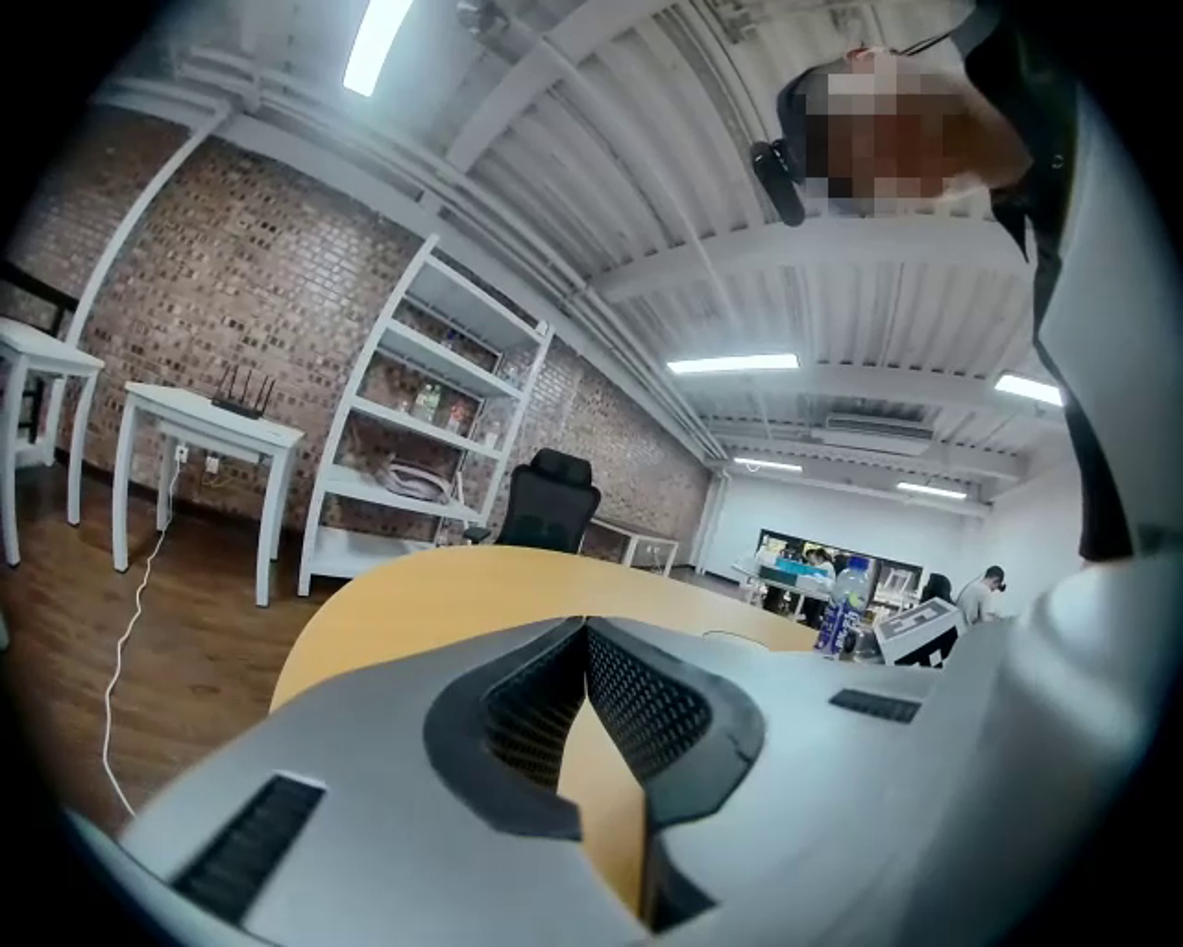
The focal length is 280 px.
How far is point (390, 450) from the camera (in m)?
1.696
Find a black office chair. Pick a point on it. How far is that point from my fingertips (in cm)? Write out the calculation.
Where the fingertips would meet: pixel (607, 598), depth ≈ 11.0 cm
Black office chair: pixel (553, 500), depth ≈ 145.9 cm
Forward = object depth - fingertip depth = 145.9 - 11.0 = 134.9 cm
Right of the fingertips ≈ -19.2 cm
Down from the fingertips ≈ 10.7 cm
Distance = √(forward² + right² + down²) = √(134.9² + (-19.2)² + 10.7²) = 136.7 cm
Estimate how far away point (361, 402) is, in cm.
105.7
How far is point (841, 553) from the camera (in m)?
3.691
